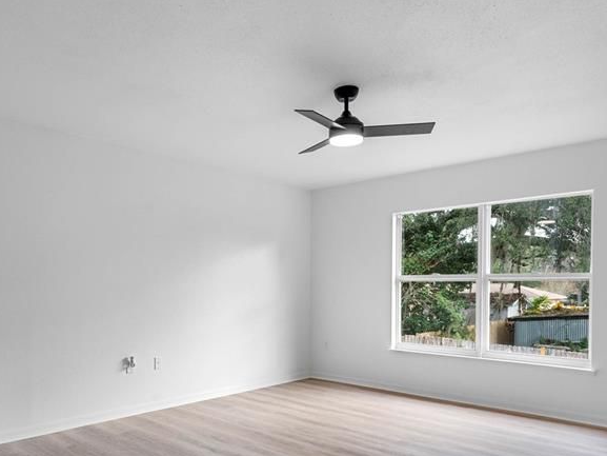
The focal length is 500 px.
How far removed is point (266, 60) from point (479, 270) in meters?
3.57

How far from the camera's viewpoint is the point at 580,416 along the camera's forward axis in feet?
15.6

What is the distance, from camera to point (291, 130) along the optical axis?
4.33m

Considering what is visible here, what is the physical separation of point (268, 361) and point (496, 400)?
2490 millimetres

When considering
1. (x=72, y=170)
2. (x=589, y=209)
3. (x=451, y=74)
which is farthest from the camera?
(x=589, y=209)

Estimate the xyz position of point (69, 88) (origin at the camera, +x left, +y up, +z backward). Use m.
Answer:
(1.58, 0.93, -3.32)

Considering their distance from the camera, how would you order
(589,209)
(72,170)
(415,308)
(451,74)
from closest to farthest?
(451,74) → (72,170) → (589,209) → (415,308)

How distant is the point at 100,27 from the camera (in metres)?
2.59

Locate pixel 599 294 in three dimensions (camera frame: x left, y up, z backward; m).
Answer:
(-2.58, -0.61, -4.81)

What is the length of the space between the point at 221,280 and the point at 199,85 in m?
2.62

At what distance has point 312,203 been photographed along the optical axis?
6851 millimetres

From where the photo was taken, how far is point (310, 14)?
2.59m

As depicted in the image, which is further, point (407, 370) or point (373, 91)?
point (407, 370)

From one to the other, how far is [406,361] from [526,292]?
4.75 feet

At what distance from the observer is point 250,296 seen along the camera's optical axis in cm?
584

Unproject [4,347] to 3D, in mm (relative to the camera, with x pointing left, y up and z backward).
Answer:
(2337, -921, -3582)

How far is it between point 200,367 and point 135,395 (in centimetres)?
84

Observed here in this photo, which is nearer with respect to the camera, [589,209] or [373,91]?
[373,91]

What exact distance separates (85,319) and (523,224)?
171 inches

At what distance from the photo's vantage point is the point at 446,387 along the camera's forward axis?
550cm

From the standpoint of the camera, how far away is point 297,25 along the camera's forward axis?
8.81ft

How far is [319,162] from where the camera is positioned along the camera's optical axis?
538cm

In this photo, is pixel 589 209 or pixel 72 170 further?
pixel 589 209
